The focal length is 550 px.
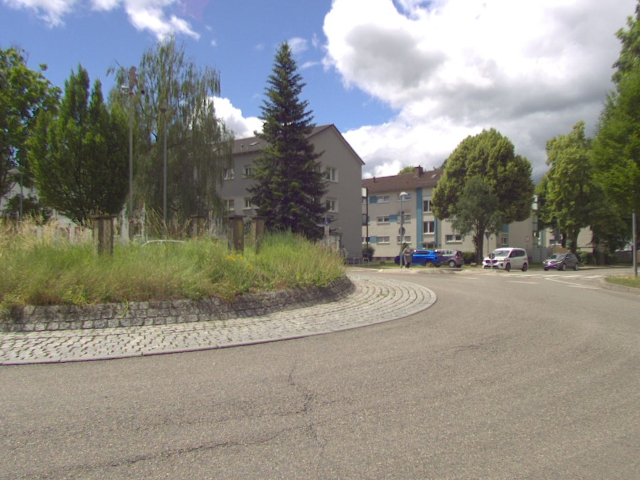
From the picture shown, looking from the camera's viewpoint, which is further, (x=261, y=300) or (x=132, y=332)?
(x=261, y=300)

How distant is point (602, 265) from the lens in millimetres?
73242

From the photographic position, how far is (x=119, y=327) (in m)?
8.89

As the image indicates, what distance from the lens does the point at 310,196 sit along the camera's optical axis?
40245 mm

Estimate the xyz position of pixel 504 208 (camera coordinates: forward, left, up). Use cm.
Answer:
(5468, -1821, 299)

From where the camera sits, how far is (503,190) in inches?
2140

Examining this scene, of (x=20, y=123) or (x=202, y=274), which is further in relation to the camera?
(x=20, y=123)

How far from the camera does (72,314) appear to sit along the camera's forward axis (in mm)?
8943

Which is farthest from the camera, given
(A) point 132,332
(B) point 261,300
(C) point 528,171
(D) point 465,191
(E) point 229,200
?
(C) point 528,171

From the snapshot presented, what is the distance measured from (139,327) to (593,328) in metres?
7.75

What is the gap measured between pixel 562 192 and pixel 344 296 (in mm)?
61506

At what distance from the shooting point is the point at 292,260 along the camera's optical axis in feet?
43.1

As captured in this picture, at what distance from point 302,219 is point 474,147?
26469mm

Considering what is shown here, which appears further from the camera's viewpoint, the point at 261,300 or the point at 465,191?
the point at 465,191

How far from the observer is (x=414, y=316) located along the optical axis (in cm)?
1079

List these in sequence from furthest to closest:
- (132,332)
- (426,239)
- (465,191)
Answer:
(426,239), (465,191), (132,332)

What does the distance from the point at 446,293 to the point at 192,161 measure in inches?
1137

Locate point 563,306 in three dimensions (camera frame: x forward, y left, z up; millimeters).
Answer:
(13123, -5744, -1527)

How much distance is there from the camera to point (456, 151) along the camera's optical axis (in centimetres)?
5946

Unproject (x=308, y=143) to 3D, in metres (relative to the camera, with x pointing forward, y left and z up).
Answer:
(47.77, 0.96, 8.12)

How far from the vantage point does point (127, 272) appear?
9710 millimetres

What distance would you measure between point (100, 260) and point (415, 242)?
6031 cm

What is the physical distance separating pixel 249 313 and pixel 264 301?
21.1 inches
